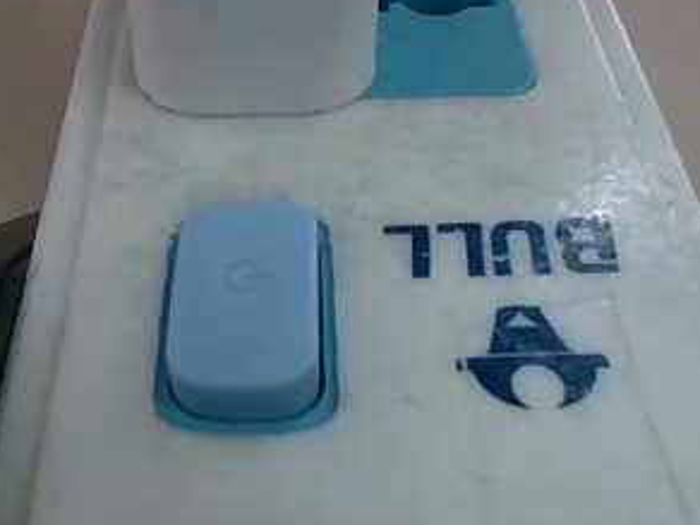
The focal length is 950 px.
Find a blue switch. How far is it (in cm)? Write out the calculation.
Position in the image: (248, 281)
Edges: (164, 315), (327, 315)
Apparent size = 327 − 164 = 163 px
Physical size ≈ 1.1 cm
Distance = focal length × physical size / apparent size = 950 × 1.1 / 163 = 6.4 cm
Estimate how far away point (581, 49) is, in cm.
9.3
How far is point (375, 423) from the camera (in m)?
0.06
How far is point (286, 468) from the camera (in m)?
0.06
